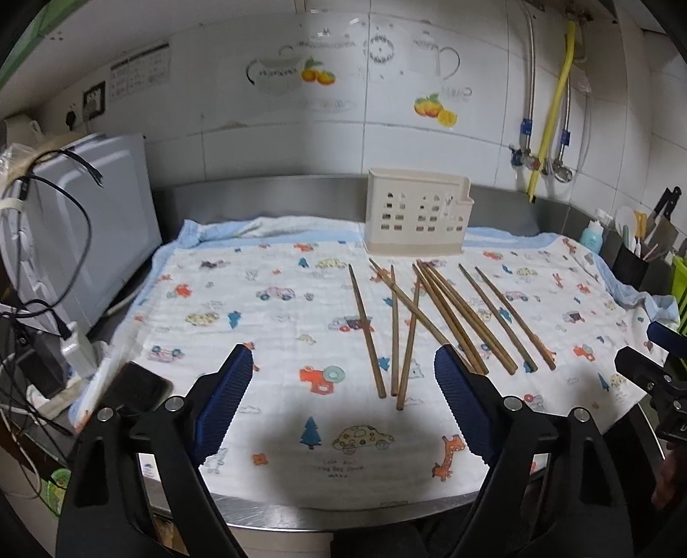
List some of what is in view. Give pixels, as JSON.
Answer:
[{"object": "steel counter", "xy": [341, 516]}, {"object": "white microwave", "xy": [100, 220]}]

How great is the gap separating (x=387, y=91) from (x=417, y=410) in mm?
529

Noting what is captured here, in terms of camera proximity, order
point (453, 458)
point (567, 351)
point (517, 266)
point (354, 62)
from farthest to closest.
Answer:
point (517, 266) → point (354, 62) → point (567, 351) → point (453, 458)

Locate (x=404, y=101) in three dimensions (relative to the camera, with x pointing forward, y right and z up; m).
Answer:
(0.442, 0.120, 0.350)

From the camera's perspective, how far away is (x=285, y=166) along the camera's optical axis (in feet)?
1.64

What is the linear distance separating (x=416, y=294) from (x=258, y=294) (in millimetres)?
222

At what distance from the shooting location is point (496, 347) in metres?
0.29

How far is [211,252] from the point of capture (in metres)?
0.46

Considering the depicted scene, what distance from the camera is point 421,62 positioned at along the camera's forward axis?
392mm

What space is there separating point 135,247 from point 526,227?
2.954ft

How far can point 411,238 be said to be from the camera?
0.46 metres

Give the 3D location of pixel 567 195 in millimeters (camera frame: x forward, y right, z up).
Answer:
(572, 674, 249)

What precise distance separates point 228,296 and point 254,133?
12.77 inches

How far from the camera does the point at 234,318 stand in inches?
12.61

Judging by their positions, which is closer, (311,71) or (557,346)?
(557,346)

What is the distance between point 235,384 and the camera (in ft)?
0.29

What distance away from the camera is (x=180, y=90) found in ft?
1.21

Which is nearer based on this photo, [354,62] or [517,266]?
[354,62]
